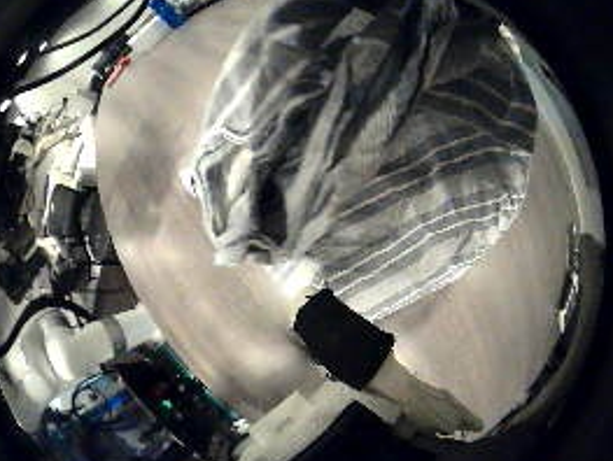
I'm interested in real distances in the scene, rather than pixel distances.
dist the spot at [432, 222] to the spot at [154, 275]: 42.3 centimeters
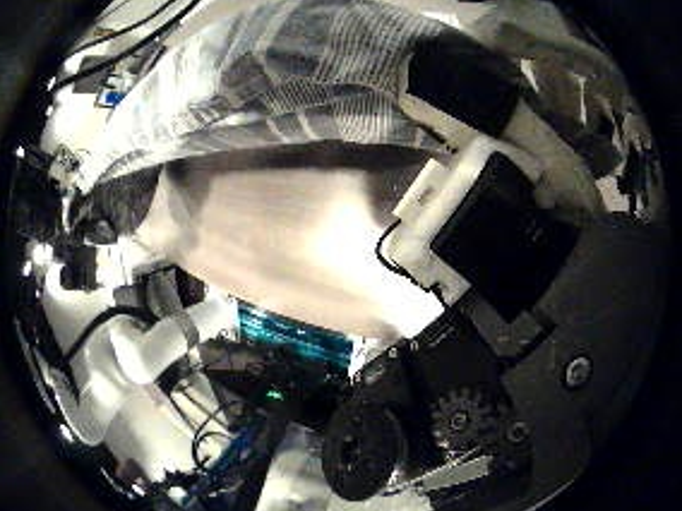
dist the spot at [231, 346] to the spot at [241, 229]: 42.8 centimeters
